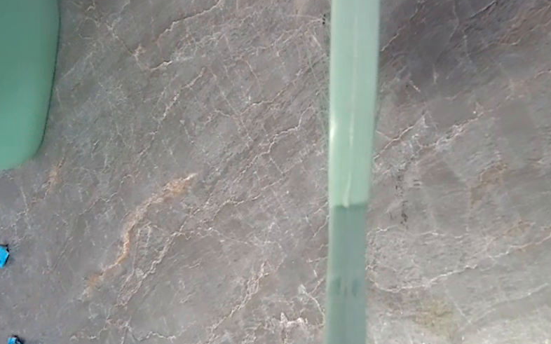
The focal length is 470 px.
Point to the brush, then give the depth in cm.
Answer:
(354, 34), 9.4 cm

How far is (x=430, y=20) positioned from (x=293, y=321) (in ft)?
0.622

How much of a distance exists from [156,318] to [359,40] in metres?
0.344

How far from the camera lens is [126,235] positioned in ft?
1.335

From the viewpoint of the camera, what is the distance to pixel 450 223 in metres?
0.233

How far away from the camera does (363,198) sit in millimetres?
106

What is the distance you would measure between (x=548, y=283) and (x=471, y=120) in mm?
80

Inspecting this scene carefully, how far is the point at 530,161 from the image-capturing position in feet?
0.675

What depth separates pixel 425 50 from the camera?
0.763ft

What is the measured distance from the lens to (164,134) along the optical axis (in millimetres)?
366

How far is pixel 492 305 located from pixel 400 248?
0.174ft

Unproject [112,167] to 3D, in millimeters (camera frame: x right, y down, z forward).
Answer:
(-130, -5, 411)

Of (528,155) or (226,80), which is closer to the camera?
(528,155)

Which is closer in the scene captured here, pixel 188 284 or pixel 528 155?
pixel 528 155

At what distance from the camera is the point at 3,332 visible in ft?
1.857

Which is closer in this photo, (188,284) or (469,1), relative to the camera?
(469,1)

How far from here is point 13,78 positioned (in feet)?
1.378

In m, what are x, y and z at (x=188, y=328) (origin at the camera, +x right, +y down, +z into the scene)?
(-0.062, 0.108, 0.370)
